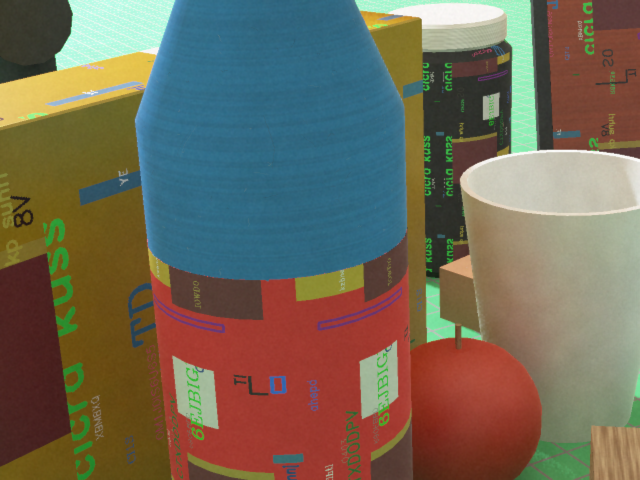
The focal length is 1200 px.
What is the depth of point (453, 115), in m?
0.658
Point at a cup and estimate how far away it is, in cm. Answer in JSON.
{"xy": [561, 278], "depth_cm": 48.4}
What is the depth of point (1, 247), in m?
0.371
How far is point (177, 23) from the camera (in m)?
0.318
